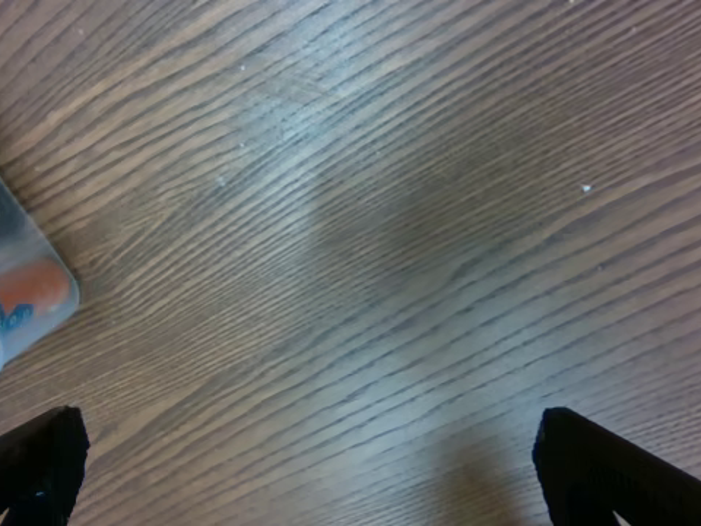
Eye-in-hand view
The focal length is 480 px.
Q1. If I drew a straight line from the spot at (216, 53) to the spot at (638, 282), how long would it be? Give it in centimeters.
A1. 22.4 cm

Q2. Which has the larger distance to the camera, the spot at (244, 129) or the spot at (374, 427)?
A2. the spot at (374, 427)

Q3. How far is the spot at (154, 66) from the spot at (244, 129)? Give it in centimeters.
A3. 5.2 cm

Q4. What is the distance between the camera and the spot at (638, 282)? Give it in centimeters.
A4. 23.4 cm

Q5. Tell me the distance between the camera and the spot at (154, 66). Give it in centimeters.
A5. 21.6 cm

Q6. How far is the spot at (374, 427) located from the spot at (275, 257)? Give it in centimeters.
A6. 11.1 cm

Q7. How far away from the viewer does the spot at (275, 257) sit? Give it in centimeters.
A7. 24.1 cm

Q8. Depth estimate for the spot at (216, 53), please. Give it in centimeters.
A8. 21.3 cm

